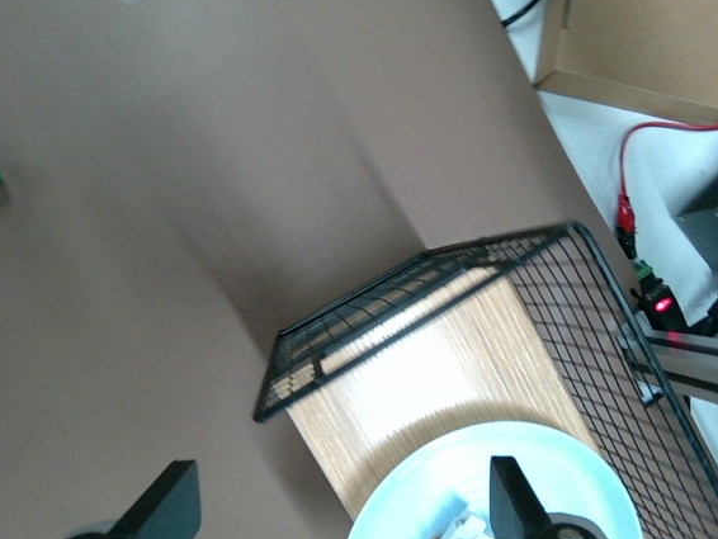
Quick one: depth of the point at <574, 320> (centimetres)? Digits only.
Answer: 46.7
For this image, determine the depth of the point at <174, 268>. Report lengths in centimetres. Digits only.
Answer: 42.3
Please report the distance between the lens and the point at <352, 150>. Report lengths in centimetres. Digits only.
Answer: 44.1
